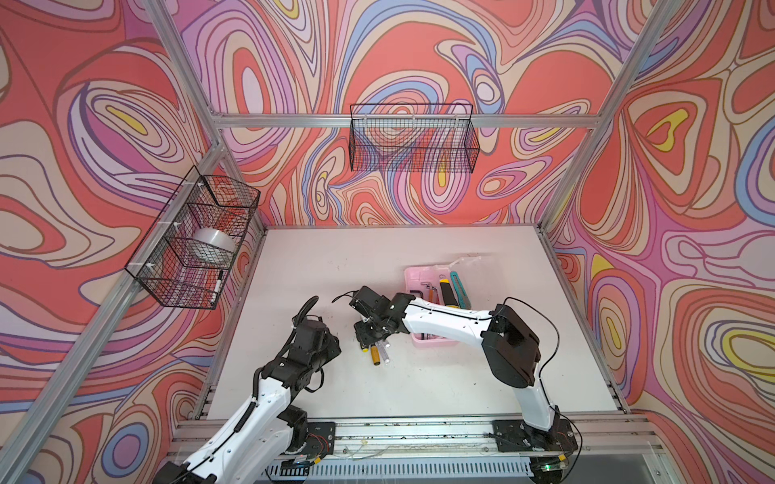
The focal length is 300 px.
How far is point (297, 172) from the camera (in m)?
1.092
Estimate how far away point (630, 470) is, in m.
0.714
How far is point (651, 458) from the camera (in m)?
0.723
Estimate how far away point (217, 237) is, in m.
0.751
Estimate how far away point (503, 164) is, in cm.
107.9
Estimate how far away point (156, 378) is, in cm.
70.5
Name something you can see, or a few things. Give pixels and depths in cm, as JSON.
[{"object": "pink plastic tool box", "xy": [428, 283], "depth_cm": 103.0}, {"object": "silver tape roll", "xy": [213, 240], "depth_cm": 74.5}]
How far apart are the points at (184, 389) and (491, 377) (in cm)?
84.6
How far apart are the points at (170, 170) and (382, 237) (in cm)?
75.3
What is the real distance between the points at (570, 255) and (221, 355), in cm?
126.0
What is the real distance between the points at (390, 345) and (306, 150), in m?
0.712
